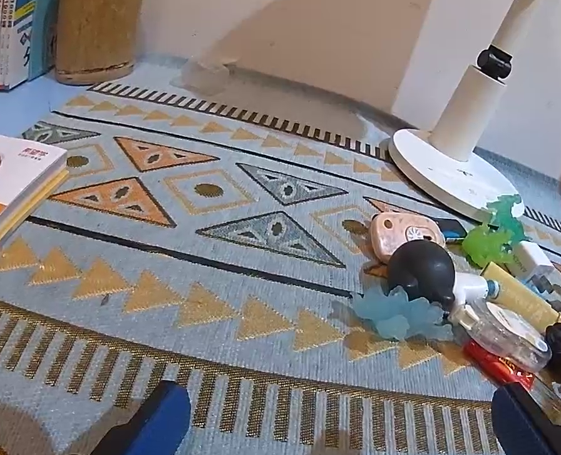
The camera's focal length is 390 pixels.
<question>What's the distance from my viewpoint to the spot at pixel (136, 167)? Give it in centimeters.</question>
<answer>roughly 24.9 cm</answer>
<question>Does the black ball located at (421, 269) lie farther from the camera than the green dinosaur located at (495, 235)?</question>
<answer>no</answer>
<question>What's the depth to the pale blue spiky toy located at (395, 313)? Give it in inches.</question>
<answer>roughly 6.7 in</answer>
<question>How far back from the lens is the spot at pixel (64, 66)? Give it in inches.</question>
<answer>roughly 13.2 in</answer>
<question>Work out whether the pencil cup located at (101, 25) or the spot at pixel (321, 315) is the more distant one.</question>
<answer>the pencil cup located at (101, 25)</answer>
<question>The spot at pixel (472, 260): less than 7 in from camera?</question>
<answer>no</answer>
